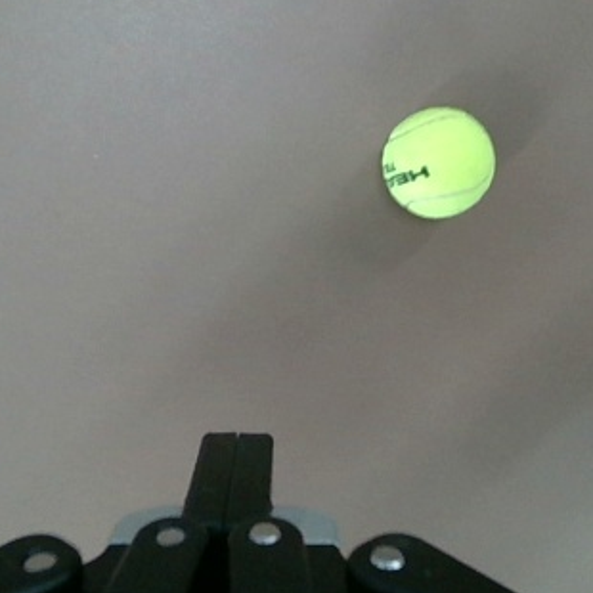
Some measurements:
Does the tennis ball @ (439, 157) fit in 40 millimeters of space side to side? No.
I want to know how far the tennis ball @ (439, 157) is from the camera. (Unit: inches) 16.3
